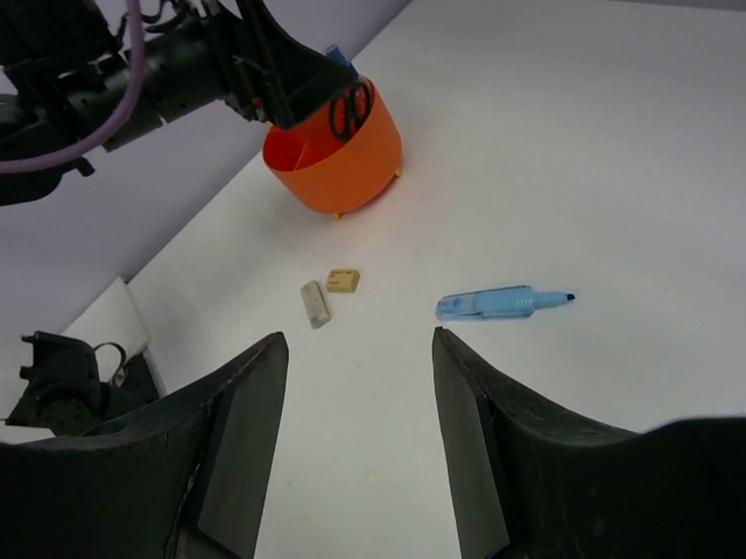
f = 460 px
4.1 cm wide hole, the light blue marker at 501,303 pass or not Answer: Yes
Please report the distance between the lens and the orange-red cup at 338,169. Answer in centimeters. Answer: The depth is 47.2 cm.
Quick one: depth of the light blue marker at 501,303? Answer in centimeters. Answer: 38.4 cm from the camera.
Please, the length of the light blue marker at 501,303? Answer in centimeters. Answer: My estimate is 11.4 cm.
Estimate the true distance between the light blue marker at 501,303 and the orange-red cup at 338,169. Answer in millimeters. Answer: approx 214 mm
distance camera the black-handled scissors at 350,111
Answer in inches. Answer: The depth is 18.7 in.
